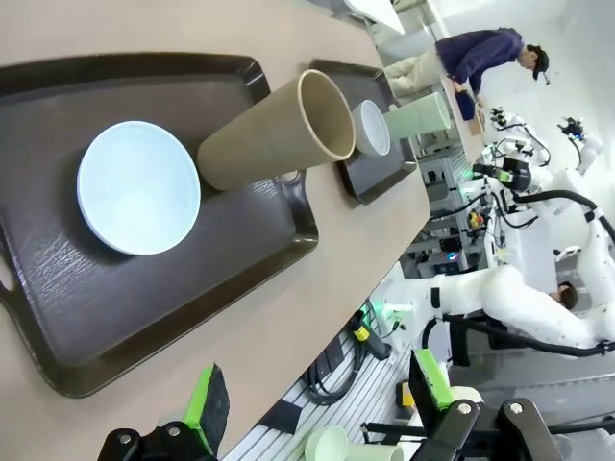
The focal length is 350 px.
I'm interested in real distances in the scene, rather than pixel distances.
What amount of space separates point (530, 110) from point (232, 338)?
3279 mm

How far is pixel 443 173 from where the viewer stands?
2052 mm

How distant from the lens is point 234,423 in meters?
0.393

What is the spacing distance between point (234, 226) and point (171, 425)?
0.362 m

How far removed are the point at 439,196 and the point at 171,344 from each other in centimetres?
207.7

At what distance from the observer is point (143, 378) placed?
0.996ft

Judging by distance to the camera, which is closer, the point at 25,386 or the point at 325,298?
the point at 25,386

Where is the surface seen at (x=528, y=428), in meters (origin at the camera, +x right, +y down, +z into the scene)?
(0.065, 0.055, 0.074)

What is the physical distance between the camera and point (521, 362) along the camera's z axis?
224.3 cm

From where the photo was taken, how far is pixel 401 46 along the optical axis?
8.817ft

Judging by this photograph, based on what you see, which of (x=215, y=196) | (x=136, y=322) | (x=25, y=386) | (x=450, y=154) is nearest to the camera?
(x=25, y=386)

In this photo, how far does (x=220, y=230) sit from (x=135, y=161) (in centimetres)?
14.9

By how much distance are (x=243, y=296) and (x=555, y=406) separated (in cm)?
290.7

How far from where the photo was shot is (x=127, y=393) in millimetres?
285

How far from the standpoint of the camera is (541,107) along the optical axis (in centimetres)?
246.6

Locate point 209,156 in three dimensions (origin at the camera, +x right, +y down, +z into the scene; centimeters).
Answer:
(-10.5, -9.2, 37.7)

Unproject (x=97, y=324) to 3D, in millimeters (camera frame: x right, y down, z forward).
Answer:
(-185, 78, 271)

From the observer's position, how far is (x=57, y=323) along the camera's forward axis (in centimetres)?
23.7

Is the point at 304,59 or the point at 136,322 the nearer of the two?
the point at 136,322

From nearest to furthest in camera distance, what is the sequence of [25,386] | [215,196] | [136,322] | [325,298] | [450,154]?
[25,386], [136,322], [215,196], [325,298], [450,154]

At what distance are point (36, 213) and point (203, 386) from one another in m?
0.239

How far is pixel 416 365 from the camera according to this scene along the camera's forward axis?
0.120 m

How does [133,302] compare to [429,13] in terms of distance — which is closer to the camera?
[133,302]
